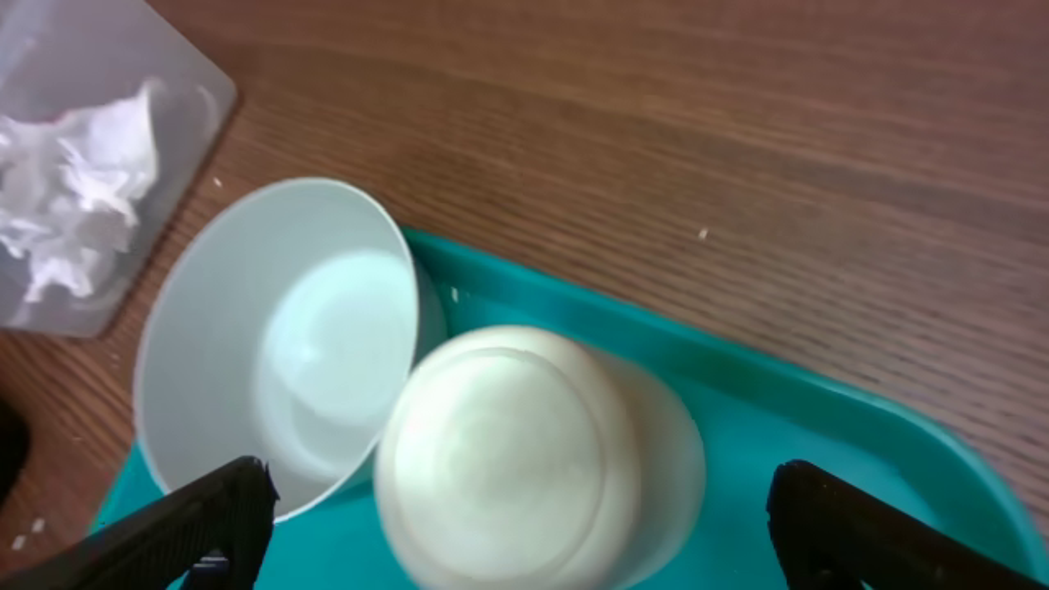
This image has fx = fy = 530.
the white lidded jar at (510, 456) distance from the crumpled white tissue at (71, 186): 11.4 inches
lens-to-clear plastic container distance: 8.9 inches
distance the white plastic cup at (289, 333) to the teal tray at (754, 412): 7.4 inches
